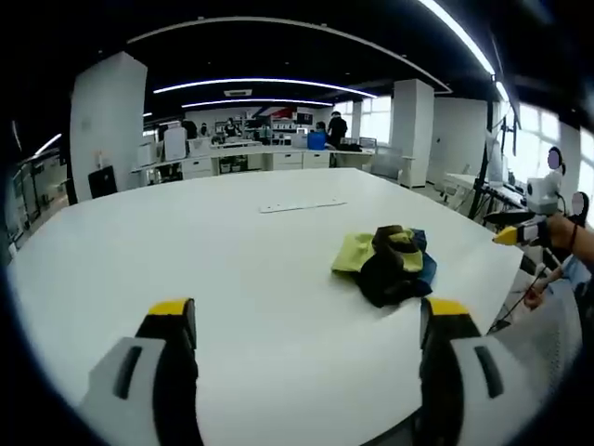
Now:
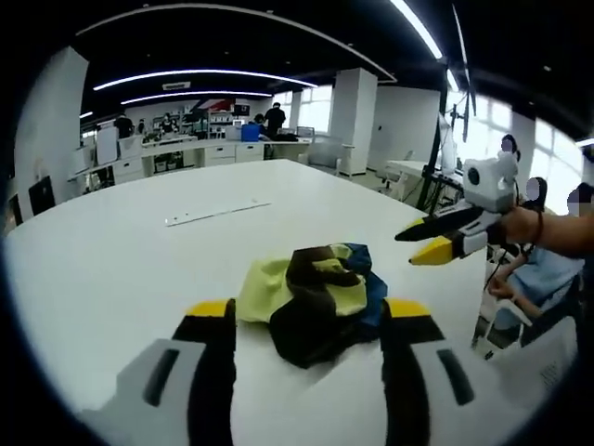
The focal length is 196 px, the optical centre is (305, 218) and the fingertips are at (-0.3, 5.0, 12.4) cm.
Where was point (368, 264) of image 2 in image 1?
[424, 243]
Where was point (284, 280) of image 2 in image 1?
[370, 245]
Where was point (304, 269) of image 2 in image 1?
[384, 240]
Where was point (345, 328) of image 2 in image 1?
[408, 280]
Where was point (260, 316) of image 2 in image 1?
[354, 267]
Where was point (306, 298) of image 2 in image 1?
[386, 253]
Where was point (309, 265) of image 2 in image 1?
[387, 237]
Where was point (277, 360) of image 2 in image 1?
[361, 300]
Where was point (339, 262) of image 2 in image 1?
[407, 235]
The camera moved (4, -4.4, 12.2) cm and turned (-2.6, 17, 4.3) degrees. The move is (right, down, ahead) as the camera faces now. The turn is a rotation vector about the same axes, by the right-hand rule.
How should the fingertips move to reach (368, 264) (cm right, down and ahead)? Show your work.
In image 1: (424, 243)
Lens distortion: large, but it has little effect on this depth
With the camera's turn undone = (424, 243) rotated by (2.6, -17, -4.3) degrees = (356, 226)
Disparity in y = 226 - 264 = -38 px
Pixels from centre = 226 - 218 = 8 px
Depth = (focal length * move down - pixels from centre * move ahead) / disparity = (196 * (-4.4) - 8 * 12.2) / (-38) = (-862.4 - 97.6) / (-38) = -960 / (-38) = 25.3 cm
Right of the camera: about 8.5 cm
Down from the camera: about 6.3 cm
From the fingertips = (right, down, depth) - fingertips = (8.5, 6.3, 25.3) - (-0.3, 5.0, 12.4) = (8.8, 1.3, 12.9) cm
Between the fingers? no
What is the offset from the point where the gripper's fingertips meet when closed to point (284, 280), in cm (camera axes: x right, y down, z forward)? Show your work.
In image 1: (370, 245)
Lens distortion: small
With the camera's turn undone = (370, 245) rotated by (2.6, -17, -4.3) degrees = (311, 232)
Disparity in y = 232 - 280 = -48 px
Pixels from centre = 232 - 218 = 14 px
Depth = (focal length * move down - pixels from centre * move ahead) / disparity = (196 * (-4.4) - 14 * 12.2) / (-48) = (-862.4 - 170.8) / (-48) = -1033.2 / (-48) = 21.5 cm
Right of the camera: about -2.4 cm
Down from the camera: about 7.0 cm
From the fingertips = (right, down, depth) - fingertips = (-2.4, 7.0, 21.5) - (-0.3, 5.0, 12.4) = (-2.1, 2.0, 9.1) cm
Between the fingers? no
